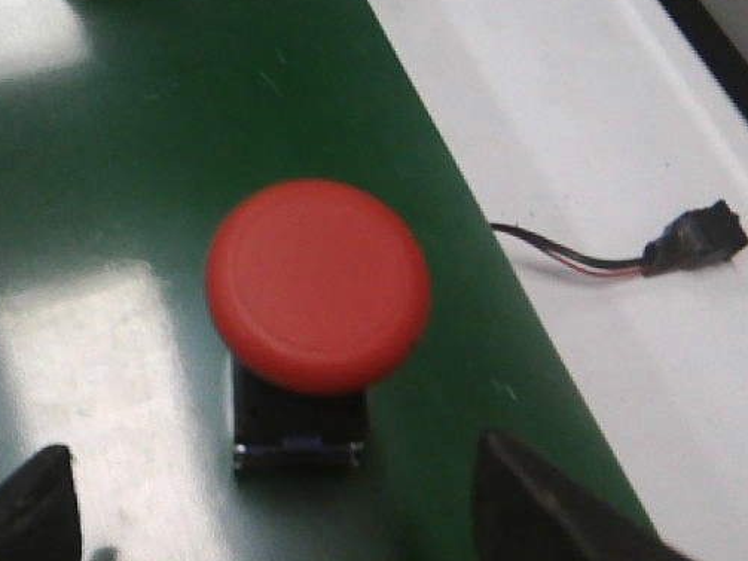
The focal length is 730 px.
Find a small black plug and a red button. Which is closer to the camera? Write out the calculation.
Small black plug: pixel (702, 237), depth ~ 28.9 cm
Red button: pixel (316, 273), depth ~ 12.1 cm
Depths: 12.1 < 28.9
Answer: red button
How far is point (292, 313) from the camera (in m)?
0.118
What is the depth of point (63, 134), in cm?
22.0
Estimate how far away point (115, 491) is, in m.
0.176
